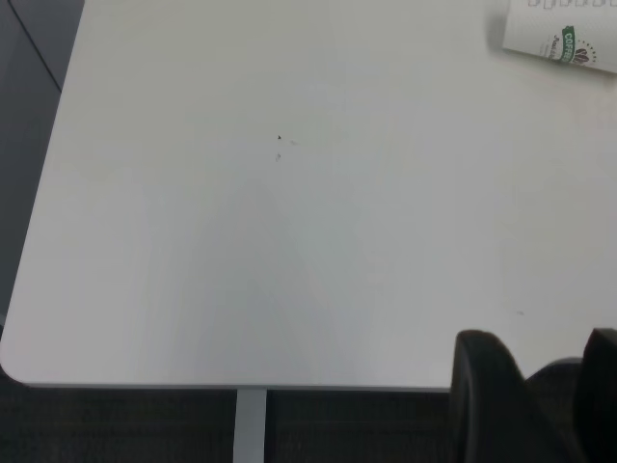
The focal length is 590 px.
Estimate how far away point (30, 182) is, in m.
0.994
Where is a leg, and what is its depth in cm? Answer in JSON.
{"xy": [251, 423], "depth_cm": 136.0}
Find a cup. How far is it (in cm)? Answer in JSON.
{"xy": [568, 39], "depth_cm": 55.8}
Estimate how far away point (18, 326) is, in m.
0.495
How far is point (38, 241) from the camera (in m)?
0.527
